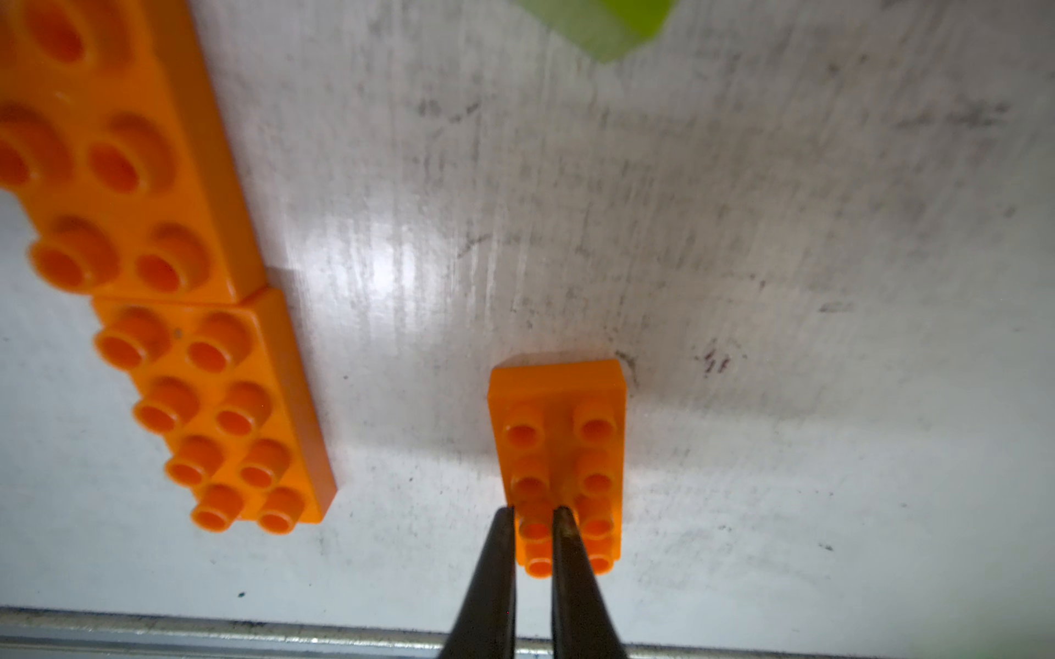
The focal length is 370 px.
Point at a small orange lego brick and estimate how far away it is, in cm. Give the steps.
Position in the image: (558, 408)
Edge pixels: (502, 474), (622, 465)
Size in pixels = √((622 − 502)² + (474 − 465)²) = 120 px
Actual size ≈ 3.0 cm
Distance = focal length × actual size / size in pixels = 370 × 3.0 / 120 = 9.2 cm
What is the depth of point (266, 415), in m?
0.083
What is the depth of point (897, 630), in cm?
16.2
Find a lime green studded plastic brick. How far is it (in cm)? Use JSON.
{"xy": [606, 26], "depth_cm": 5.9}
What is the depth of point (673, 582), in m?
0.140
